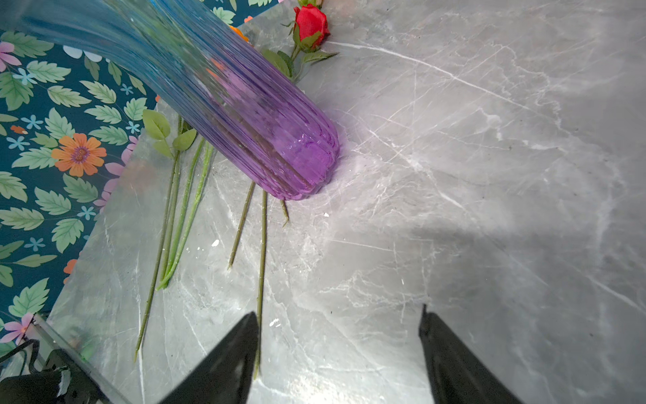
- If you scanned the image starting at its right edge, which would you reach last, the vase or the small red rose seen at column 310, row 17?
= the vase
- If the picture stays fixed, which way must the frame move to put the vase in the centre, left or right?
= left
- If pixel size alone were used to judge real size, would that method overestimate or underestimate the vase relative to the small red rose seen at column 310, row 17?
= overestimate
